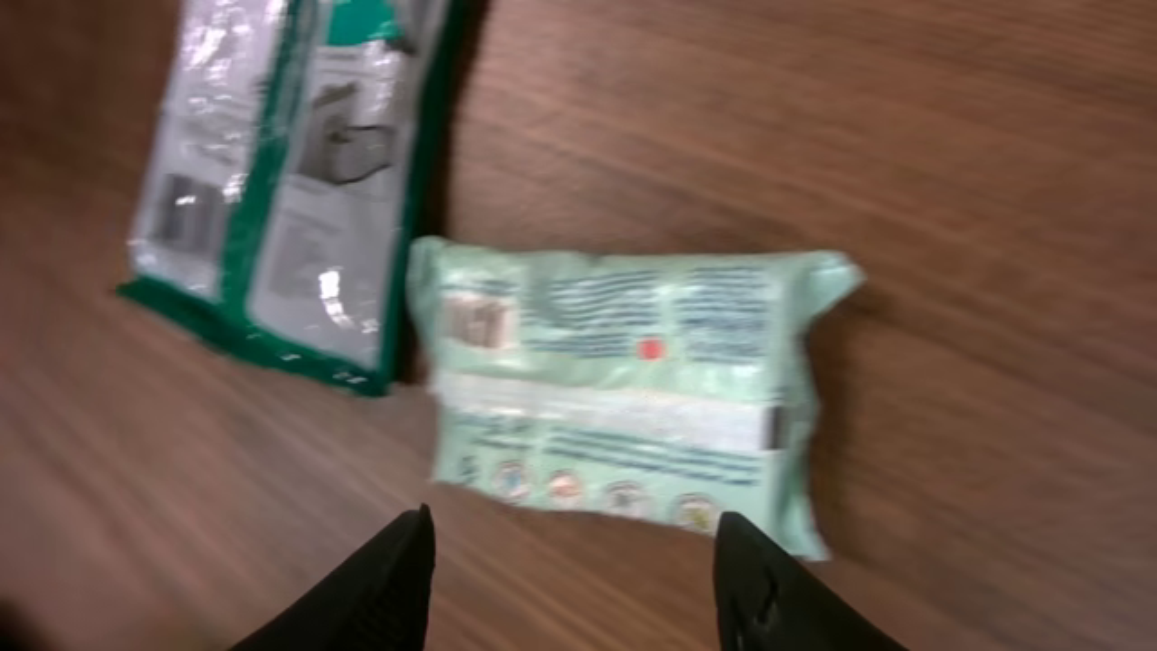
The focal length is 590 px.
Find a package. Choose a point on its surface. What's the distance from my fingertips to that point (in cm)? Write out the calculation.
Where the fingertips would meet: pixel (571, 539), depth: about 9.5 cm
Package: pixel (620, 380), depth: about 16.0 cm
Forward = object depth - fingertip depth = 16.0 - 9.5 = 6.5 cm
Right of the fingertips: about 1.3 cm
Down from the fingertips: about -1.9 cm
Total distance = sqrt(forward^2 + right^2 + down^2) = sqrt(6.5^2 + 1.3^2 + (-1.9)^2) = 6.9 cm
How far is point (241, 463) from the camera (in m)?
0.252
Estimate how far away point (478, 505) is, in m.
0.209
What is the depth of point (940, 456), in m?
0.157
